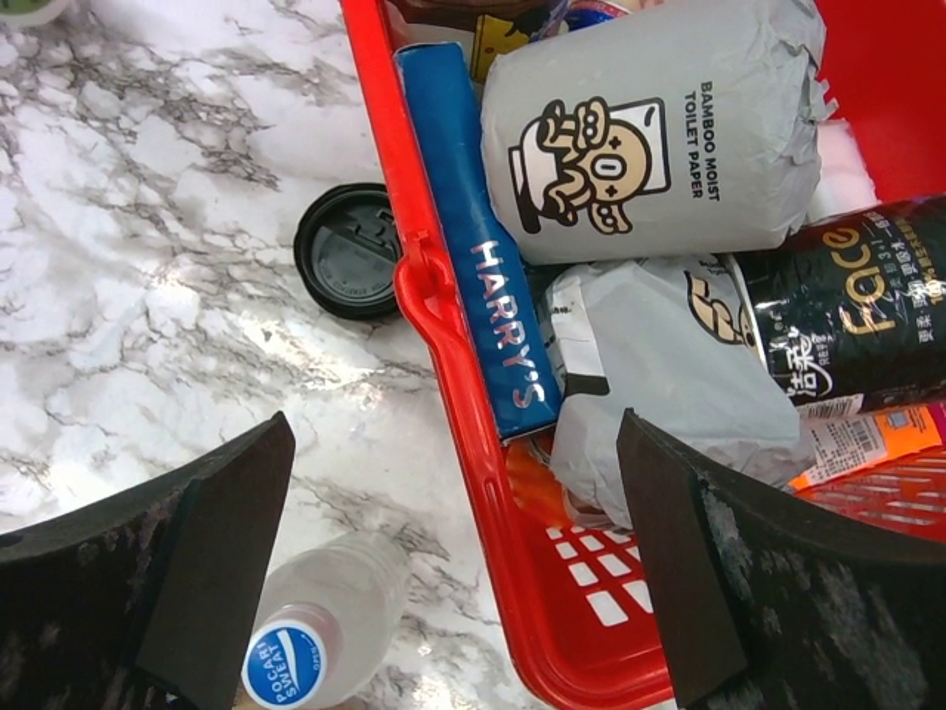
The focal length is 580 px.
Could you tell me how far to the left or right the black lid is from the fingers?
The left/right displacement of the black lid relative to the tool tip is 9 cm to the left.

if the hand moves 15 cm straight ahead, does it still fall short of the black lid
Reply YES or NO.
YES

